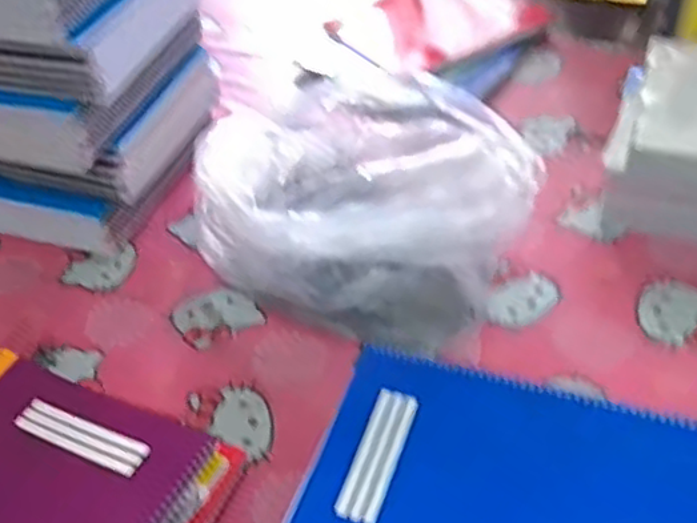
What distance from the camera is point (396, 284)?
2.303 ft

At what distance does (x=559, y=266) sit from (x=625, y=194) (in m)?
0.10

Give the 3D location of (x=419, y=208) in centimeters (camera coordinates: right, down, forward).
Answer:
(5.3, -4.1, 66.9)

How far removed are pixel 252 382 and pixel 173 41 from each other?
0.37 metres

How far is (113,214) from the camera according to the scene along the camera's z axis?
79.1 centimetres

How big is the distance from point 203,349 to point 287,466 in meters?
0.15

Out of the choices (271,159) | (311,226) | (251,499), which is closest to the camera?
(251,499)

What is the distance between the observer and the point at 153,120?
31.46 inches

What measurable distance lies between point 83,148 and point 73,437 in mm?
283

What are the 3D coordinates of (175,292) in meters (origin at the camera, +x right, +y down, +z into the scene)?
(-0.177, 0.032, 0.763)

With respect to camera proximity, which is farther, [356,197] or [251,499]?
[356,197]

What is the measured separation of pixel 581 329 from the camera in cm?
72.1

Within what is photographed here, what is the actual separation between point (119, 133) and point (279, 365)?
10.95 inches

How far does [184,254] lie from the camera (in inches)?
31.68

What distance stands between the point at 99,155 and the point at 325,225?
0.768 feet

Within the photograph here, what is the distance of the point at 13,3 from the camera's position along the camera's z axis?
0.67 m

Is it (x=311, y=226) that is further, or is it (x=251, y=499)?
(x=311, y=226)

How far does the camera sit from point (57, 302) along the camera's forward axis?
2.488ft

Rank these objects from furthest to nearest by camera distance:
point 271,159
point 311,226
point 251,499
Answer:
point 271,159, point 311,226, point 251,499

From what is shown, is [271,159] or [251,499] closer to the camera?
[251,499]

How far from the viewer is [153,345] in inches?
27.93

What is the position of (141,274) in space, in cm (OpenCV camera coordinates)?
(-21.7, 1.6, 78.7)

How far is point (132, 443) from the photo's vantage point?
546 millimetres
